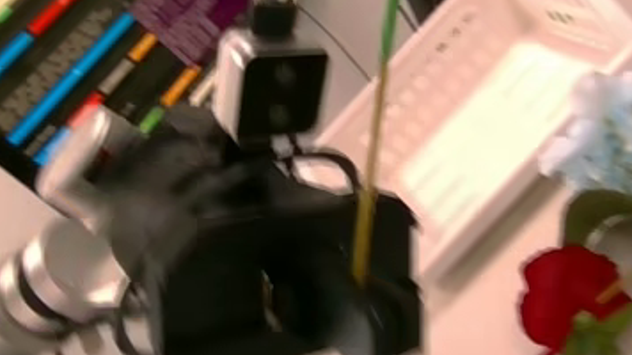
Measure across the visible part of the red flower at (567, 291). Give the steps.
Real span ≈ 7.8 cm
Endpoints: (522, 323), (611, 262)
Apparent span = √((611 - 522)² + (323 - 262)²) = 108 px
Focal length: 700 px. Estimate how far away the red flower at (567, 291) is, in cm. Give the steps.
Depth = focal length × real span / apparent span = 700 × 7.8 / 108 = 50.6 cm
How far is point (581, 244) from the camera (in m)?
0.55
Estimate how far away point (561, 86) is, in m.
0.76
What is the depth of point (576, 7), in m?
0.73
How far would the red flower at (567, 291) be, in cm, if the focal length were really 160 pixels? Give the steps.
Depth = focal length × real span / apparent span = 160 × 7.8 / 108 = 11.6 cm
